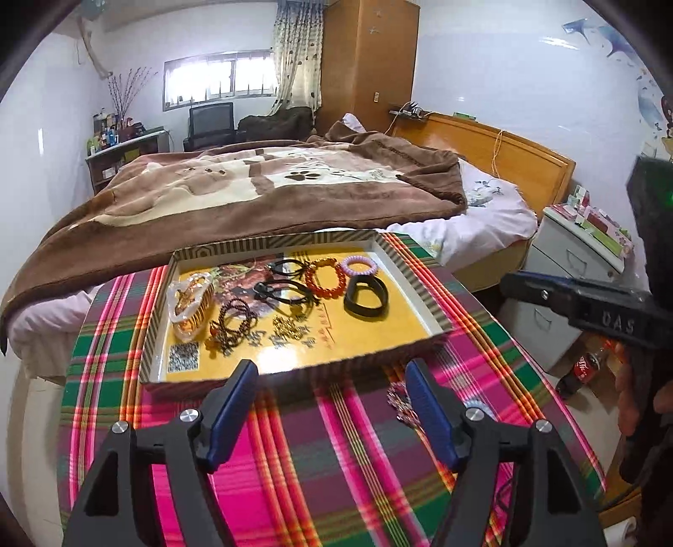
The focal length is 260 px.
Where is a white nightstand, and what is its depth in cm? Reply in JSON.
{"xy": [536, 331], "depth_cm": 84.7}
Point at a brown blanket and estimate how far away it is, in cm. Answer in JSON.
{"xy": [164, 204], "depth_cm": 61.4}
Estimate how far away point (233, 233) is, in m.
0.538
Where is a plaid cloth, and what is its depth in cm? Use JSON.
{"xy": [323, 466], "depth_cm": 17.9}
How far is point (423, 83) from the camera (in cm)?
148.3
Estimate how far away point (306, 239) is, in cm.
39.8
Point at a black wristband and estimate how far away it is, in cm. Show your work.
Pixel: (374, 283)
Opposite edges: (345, 292), (388, 298)
Size in pixels = √((388 - 345)² + (298 - 292)²) = 43 px
Real size ≈ 5.5 cm
Distance from the camera = focal length × real size / size in pixels = 260 × 5.5 / 43 = 33.3 cm
